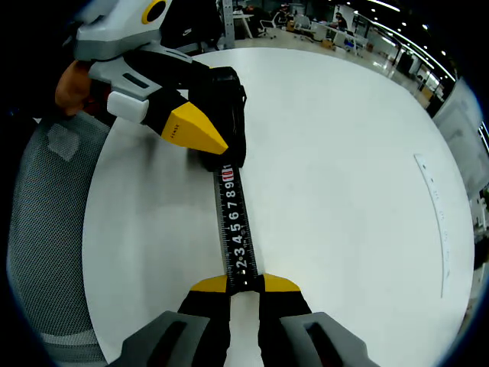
### open gripper how much for the black numbered blade? Answer in a sentence.
To grasp the black numbered blade, the gripper must open about 23 millimetres.

### How far from the camera would you say the black numbered blade is? Answer in a sentence.
The distance from the camera to the black numbered blade is 112 millimetres.

